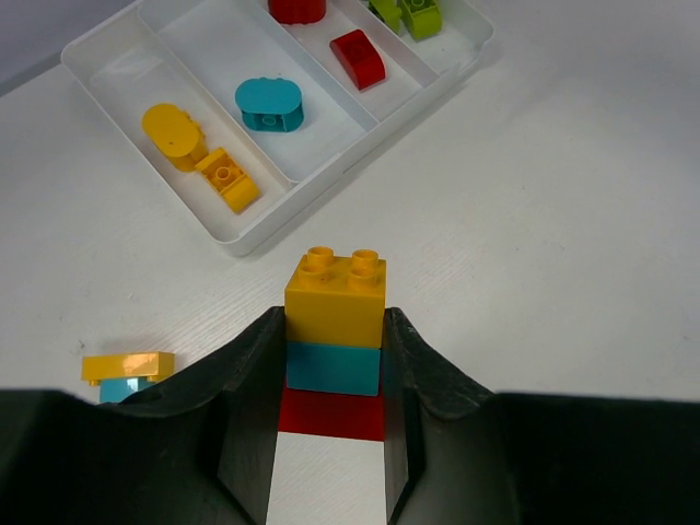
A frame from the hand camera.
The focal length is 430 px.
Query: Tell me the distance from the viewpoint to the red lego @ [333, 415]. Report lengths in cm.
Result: 14.7 centimetres
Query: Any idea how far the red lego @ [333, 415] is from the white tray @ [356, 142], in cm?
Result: 28.7 centimetres
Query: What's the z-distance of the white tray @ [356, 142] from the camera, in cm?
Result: 38.2 centimetres
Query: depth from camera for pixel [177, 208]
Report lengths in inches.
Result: 16.2 inches
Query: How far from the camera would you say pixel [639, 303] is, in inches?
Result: 15.1 inches
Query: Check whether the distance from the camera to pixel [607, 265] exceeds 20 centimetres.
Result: yes
